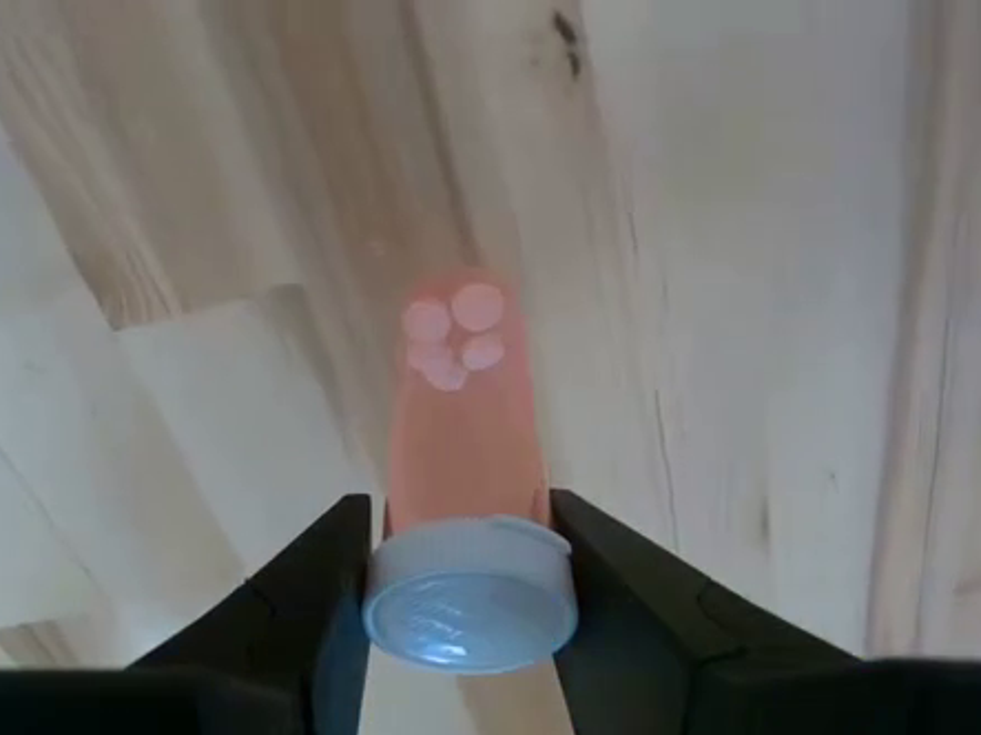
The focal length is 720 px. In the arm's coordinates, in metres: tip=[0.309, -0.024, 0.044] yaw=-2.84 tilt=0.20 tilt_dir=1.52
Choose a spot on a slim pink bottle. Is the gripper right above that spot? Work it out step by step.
Slim pink bottle: at (463, 452)
Spot straight below the gripper: (453, 523)
Error right in the picture ≈ 0.000 m
Error up in the picture ≈ 0.018 m
Picture right, in the arm's axes = (cos(yaw), sin(yaw)) = (cos(-2.84), sin(-2.84)) = (-0.955, -0.297)
Picture up, in the arm's axes = (-sin(yaw), cos(yaw)) = (0.297, -0.955)
Move = error right * picture right + error up * picture up = 0.000 * (-0.955, -0.297) + 0.018 * (0.297, -0.955) = (0.005, -0.017) m
Goal = tip + move = (0.309, -0.024) + (0.005, -0.017) = (0.314, -0.041) m
Length of the move = sqrt(0.005^2 + (-0.017)^2) = 0.018 m
Lined up (within 0.02 m)? 0.018 < 0.02, so yes
